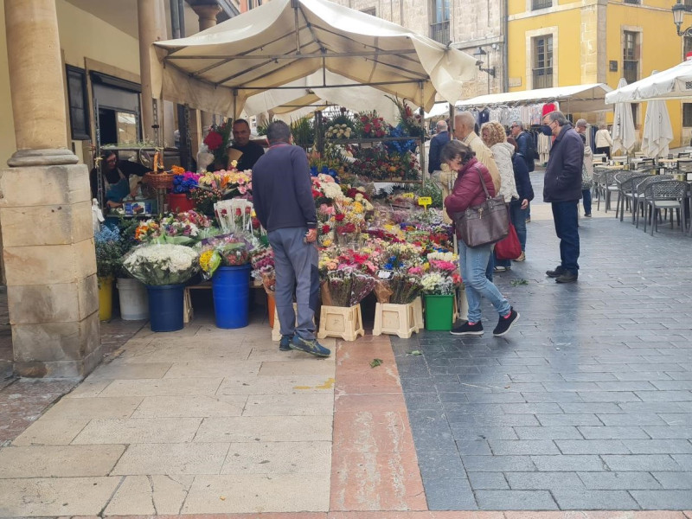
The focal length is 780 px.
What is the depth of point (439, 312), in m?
7.195
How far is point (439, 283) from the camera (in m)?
7.062
